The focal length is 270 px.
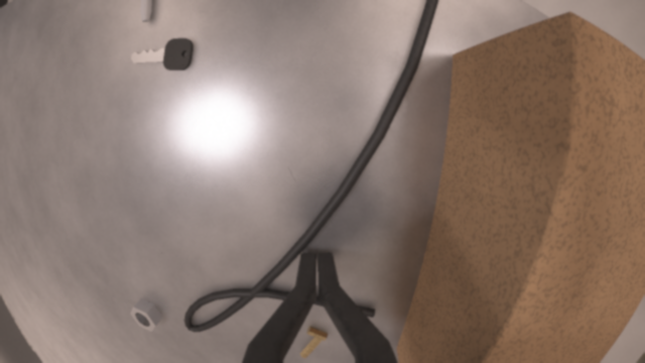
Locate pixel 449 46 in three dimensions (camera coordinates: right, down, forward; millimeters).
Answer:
(67, -71, 120)

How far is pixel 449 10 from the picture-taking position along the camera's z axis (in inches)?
4.47

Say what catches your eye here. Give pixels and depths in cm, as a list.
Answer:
- hex key [314,341]: 17.5 cm
- box [536,202]: 5.9 cm

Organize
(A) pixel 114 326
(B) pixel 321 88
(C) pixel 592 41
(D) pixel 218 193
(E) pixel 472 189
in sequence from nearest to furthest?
(C) pixel 592 41 < (E) pixel 472 189 < (B) pixel 321 88 < (D) pixel 218 193 < (A) pixel 114 326

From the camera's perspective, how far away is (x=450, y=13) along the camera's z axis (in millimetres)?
114

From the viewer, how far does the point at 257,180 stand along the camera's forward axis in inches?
5.87

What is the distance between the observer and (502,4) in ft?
0.354

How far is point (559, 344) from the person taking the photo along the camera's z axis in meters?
0.065

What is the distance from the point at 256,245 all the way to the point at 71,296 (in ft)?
0.994

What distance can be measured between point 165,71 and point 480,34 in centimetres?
18.1

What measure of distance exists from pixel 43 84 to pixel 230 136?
0.213 metres

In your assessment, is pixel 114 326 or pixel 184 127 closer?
pixel 184 127

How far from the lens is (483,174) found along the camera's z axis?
92 mm

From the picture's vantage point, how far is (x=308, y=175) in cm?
14.6

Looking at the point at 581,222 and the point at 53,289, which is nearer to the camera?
the point at 581,222

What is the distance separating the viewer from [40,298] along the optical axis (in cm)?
24.3

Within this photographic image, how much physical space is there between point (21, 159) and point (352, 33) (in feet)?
1.174

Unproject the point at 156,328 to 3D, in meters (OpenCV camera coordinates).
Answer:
(-0.160, 0.142, 0.201)
